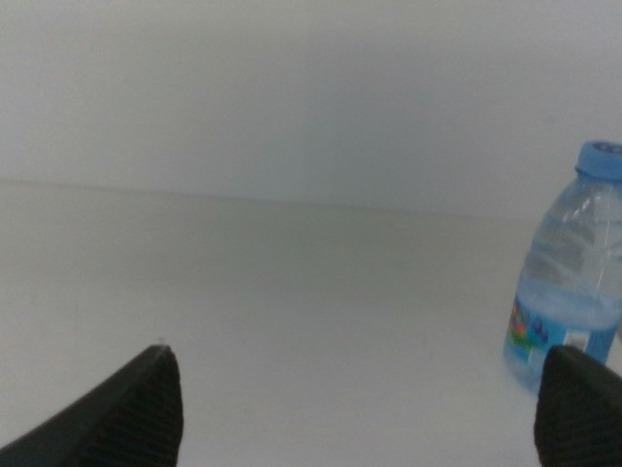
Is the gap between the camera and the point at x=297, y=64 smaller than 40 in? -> Yep
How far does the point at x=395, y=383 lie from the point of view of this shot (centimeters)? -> ~40.1 cm
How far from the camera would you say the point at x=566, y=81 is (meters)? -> ~0.574 m
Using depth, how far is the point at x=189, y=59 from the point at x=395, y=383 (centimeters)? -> ~37.7 cm
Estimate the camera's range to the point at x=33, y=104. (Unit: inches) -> ~24.3 in
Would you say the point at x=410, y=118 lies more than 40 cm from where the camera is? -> Yep
